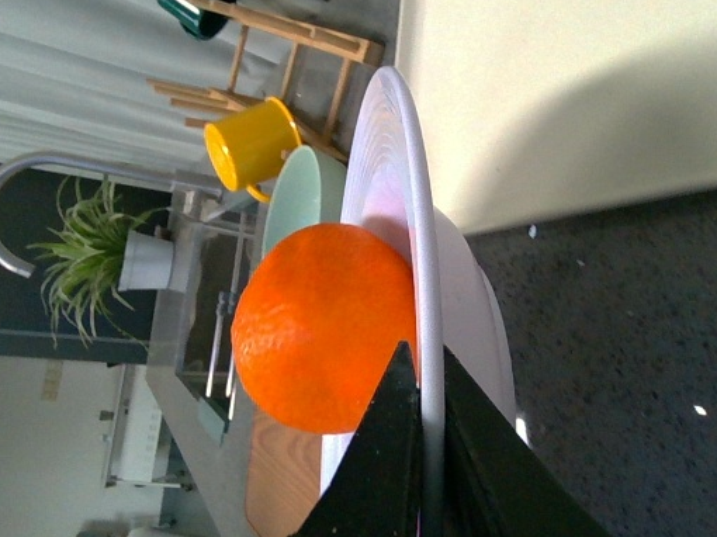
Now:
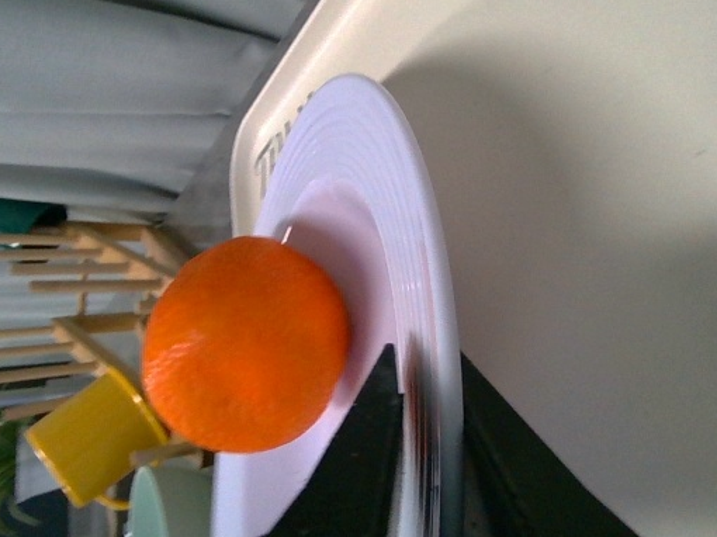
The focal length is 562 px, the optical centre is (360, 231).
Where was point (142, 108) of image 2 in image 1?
out of view
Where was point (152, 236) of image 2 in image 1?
[305, 24]
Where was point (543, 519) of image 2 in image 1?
on the gripper
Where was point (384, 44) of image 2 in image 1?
out of view
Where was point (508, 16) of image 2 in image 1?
out of view
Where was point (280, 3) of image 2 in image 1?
out of view
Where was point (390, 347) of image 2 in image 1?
on the gripper
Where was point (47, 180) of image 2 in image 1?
out of view
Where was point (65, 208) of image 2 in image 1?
out of view
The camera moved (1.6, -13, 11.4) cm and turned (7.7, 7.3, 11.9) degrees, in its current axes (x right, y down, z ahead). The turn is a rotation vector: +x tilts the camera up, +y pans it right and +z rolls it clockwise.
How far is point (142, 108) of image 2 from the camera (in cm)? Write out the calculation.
Match in image 1: out of view, so can't triangulate
Depth ≈ 35.2 cm
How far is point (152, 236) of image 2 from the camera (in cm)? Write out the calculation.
Match in image 1: (305, 24)
Lens distortion: small
Corrected for the turn = (305, 24) rotated by (-7.7, -7.3, -11.9) degrees = (202, 124)
Disparity in y = 124 - 236 = -112 px
Pixels from centre = 124 - 231 = -107 px
Depth = (focal length * move down - pixels from centre * move ahead) / disparity = (562 * (-13) - (-107) * 11.4) / (-112) = (-7306 - (-1219.8)) / (-112) = -6086.2 / (-112) = 54.3 cm
